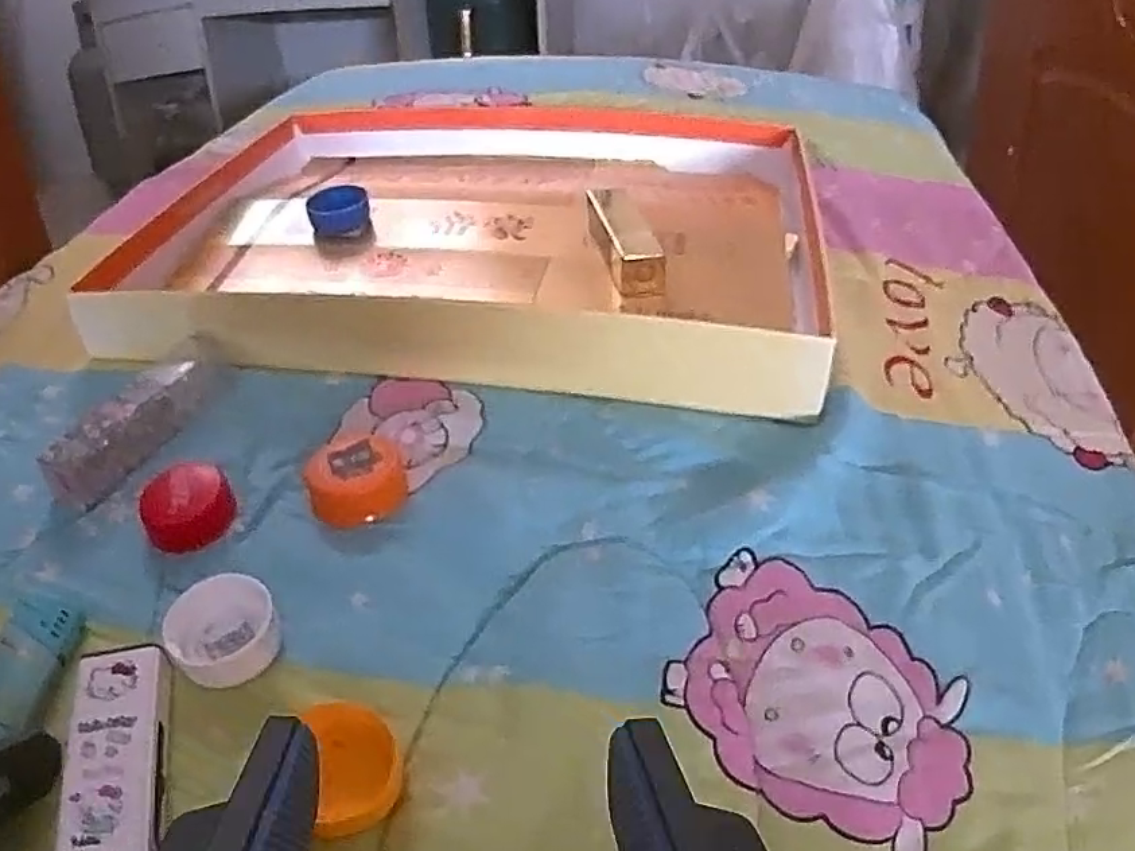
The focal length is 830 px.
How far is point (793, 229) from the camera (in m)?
0.347
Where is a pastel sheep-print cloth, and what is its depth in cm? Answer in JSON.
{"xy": [906, 632], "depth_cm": 19.7}
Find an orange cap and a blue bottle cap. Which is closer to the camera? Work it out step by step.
Orange cap: at (353, 480), depth ≈ 24.1 cm
Blue bottle cap: at (338, 212), depth ≈ 36.7 cm
Comparison: 24.1 < 36.7
Closer to the camera: orange cap
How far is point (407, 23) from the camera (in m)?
1.629
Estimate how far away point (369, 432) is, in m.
0.271
